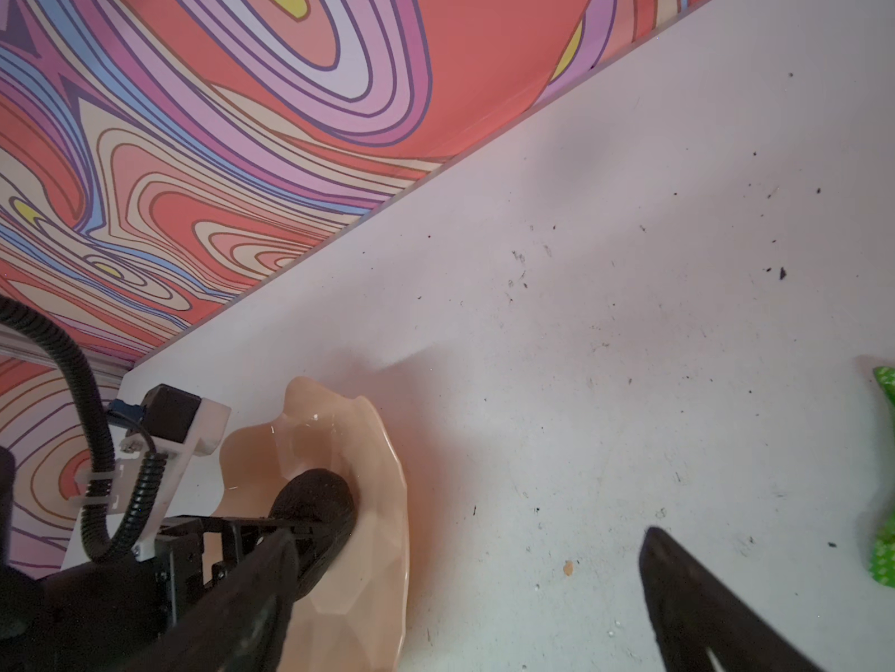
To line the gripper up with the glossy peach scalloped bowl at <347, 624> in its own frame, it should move 8 centimeters to the left and 22 centimeters down.
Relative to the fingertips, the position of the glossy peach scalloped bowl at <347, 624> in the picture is lower.
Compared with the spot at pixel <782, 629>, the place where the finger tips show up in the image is higher.
